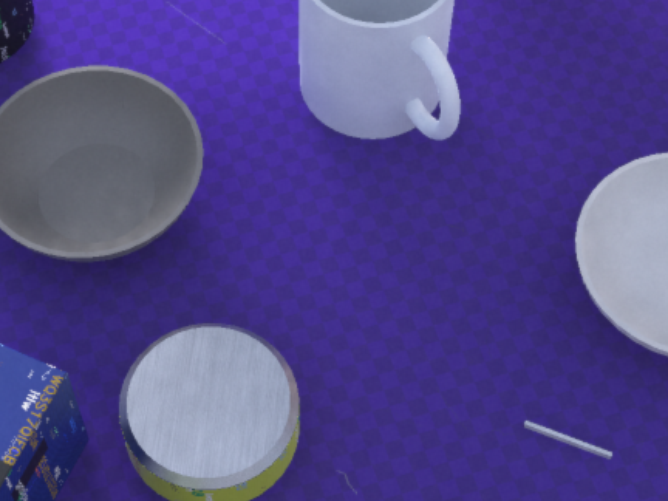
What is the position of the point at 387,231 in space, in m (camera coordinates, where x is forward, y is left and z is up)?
(0.784, -0.028, 0.010)

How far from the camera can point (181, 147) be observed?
78.3 centimetres

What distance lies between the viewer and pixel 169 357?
707 mm

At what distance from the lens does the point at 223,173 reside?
800mm

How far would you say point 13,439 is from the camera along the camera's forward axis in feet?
2.096

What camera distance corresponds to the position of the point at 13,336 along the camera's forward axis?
750 millimetres

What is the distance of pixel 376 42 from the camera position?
2.422 ft

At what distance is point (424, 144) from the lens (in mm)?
812

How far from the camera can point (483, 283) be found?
2.525ft

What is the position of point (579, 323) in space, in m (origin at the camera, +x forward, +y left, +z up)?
(0.759, -0.124, -0.037)

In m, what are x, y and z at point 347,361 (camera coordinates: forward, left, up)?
(0.747, -0.006, -0.055)

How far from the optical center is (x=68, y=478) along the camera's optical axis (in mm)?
713
